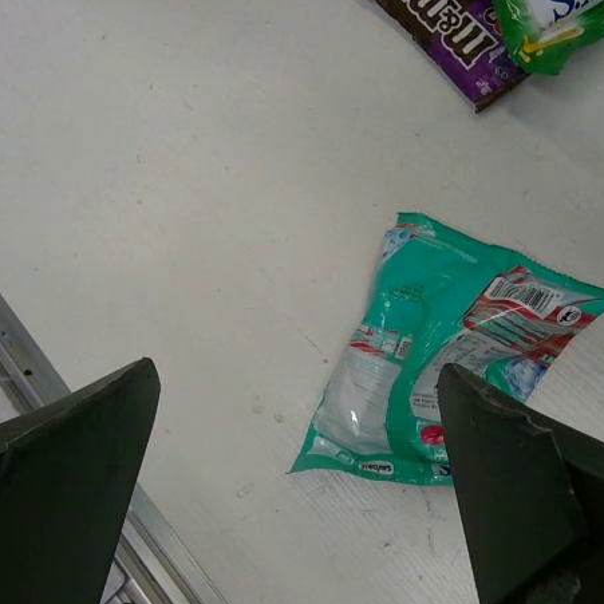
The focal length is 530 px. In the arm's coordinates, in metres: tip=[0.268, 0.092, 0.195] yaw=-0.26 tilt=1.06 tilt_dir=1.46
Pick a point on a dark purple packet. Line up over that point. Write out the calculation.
Dark purple packet: at (450, 22)
Spot straight below the gripper: (374, 387)
Offset right in the picture: about 0.048 m
Offset up in the picture: about 0.222 m
Picture right, in the arm's axes = (cos(yaw), sin(yaw)) = (cos(-0.26), sin(-0.26)) = (0.966, -0.257)
Picture up, in the arm's axes = (-sin(yaw), cos(yaw)) = (0.257, 0.966)
Move = offset right * picture right + offset up * picture up = 0.048 * (0.966, -0.257) + 0.222 * (0.257, 0.966) = (0.103, 0.202) m
Goal = tip + move = (0.268, 0.092) + (0.103, 0.202) = (0.371, 0.294) m
Length of the move = sqrt(0.103^2 + 0.202^2) = 0.227 m
Lined up to begin with (within 0.02 m)? 0.227 >= 0.02, so no
